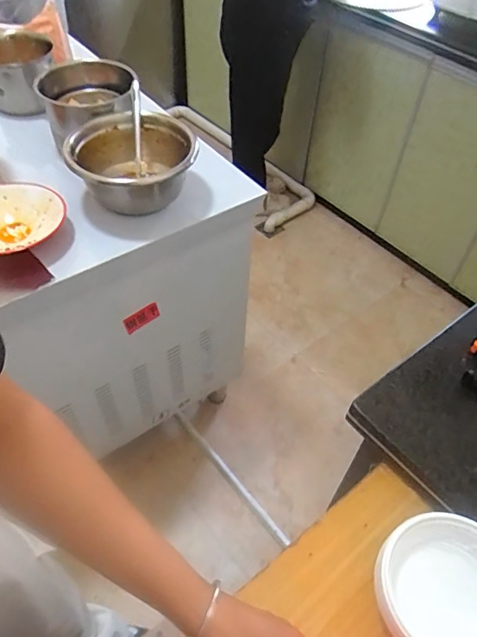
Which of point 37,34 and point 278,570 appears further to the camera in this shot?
point 37,34

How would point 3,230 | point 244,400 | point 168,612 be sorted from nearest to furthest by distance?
point 168,612
point 3,230
point 244,400

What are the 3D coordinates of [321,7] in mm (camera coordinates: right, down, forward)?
(267, -995, 1656)

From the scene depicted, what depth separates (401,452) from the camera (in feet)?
1.939

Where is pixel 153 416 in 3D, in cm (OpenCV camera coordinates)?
(-22.5, 26.4, 122.9)

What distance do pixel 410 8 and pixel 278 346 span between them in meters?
1.053

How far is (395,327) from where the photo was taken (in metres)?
1.713

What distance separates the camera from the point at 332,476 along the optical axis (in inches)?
53.10

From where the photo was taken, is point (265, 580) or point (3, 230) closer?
point (265, 580)

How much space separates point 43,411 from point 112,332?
65.3 centimetres

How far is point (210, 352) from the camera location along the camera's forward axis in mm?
1287

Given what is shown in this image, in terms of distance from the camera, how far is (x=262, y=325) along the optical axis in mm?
1687

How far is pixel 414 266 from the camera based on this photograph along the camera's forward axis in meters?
1.875

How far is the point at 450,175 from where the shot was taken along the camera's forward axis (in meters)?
1.635

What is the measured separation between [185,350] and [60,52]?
0.733 m

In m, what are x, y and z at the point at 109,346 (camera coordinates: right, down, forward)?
(-0.278, 0.066, 1.016)

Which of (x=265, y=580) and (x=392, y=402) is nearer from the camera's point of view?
(x=265, y=580)

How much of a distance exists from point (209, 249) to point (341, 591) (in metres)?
0.640

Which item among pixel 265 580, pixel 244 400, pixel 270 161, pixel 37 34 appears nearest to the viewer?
pixel 265 580

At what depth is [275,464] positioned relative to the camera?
1382mm

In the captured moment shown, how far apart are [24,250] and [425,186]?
1418mm

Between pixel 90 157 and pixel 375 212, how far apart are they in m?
1.336

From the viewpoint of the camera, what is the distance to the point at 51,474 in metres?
0.342
